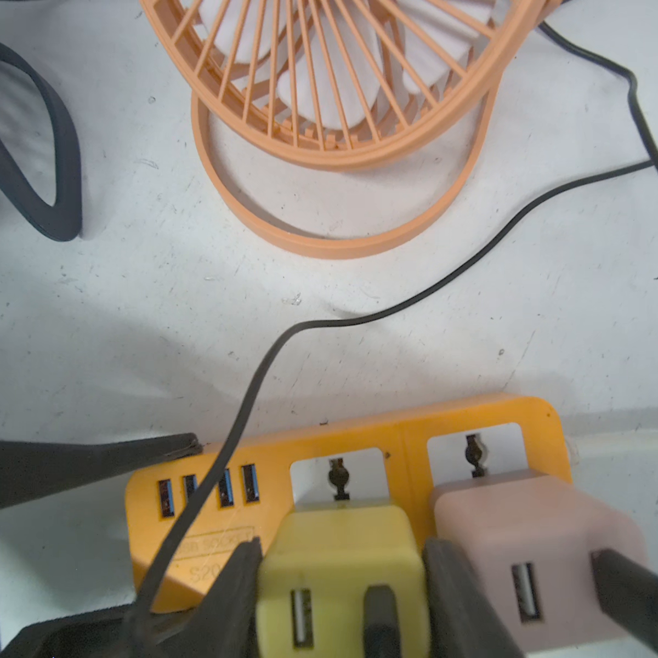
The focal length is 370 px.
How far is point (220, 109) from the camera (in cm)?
13.1
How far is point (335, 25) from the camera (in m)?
0.12
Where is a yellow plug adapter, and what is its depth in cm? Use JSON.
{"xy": [347, 549], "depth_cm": 8.5}
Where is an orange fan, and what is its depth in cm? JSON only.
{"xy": [336, 80], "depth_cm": 13.3}
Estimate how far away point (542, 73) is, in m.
0.18
